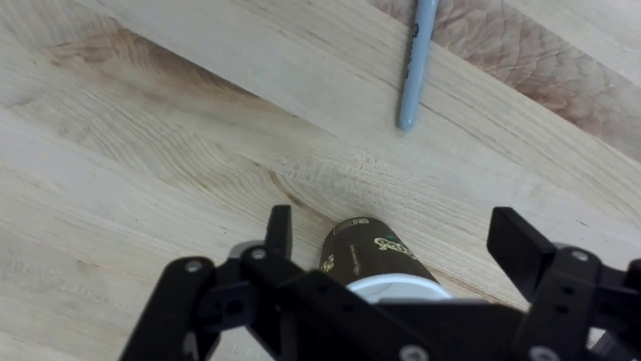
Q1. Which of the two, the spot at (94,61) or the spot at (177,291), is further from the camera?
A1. The spot at (94,61) sits farther back.

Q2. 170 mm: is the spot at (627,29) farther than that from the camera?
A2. yes

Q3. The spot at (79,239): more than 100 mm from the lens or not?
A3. yes

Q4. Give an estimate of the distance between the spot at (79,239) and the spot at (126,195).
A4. About 51 mm apart.

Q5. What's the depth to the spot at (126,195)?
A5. 264 mm, roughly.

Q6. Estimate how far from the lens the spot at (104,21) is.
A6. I'd estimate 233 mm.

